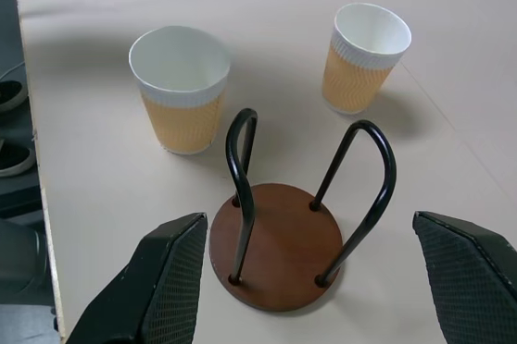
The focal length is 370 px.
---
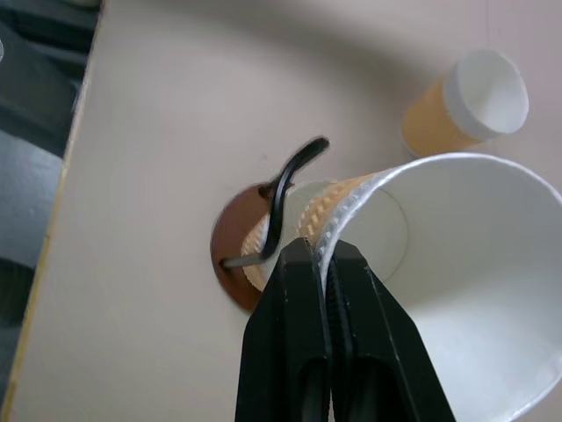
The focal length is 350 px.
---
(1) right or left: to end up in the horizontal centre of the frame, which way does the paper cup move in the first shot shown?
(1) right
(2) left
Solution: (1) right
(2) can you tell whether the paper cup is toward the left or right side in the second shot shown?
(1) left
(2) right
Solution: (2) right
